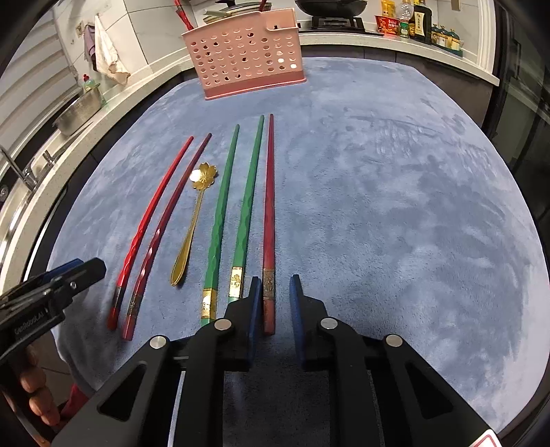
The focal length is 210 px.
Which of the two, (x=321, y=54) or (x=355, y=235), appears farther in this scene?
(x=321, y=54)

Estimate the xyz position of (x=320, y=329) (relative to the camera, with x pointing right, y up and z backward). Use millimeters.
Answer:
(17, -37, -73)

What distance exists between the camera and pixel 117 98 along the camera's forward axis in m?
0.510

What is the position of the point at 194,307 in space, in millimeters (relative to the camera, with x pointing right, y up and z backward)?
(-55, -51, -129)

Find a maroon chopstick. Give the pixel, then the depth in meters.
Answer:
[269,220], 0.152 meters

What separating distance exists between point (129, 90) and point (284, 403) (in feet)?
2.947

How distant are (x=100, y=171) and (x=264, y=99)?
32.6 centimetres

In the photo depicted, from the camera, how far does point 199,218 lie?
16.9 cm

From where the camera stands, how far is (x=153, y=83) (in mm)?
476

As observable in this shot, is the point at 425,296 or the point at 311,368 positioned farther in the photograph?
the point at 425,296

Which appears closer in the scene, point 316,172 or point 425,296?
point 425,296

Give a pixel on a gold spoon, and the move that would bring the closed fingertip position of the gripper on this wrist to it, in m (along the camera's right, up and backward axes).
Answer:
(194,220), offset (-0.069, 0.046, -0.040)

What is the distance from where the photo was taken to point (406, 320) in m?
0.099

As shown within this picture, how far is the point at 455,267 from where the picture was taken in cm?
10.6

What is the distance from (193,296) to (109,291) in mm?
100

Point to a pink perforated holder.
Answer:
(246,58)

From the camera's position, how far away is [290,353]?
10.4 cm

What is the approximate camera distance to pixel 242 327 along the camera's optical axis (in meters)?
0.077

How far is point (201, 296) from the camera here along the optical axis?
0.132 meters

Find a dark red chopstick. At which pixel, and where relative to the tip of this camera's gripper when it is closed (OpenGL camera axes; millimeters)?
(164,220), offset (-102, 47, -45)

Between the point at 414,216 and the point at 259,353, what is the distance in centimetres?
14.0

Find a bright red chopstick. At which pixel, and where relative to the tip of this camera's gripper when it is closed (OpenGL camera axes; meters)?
(145, 219), offset (-0.128, 0.048, -0.050)
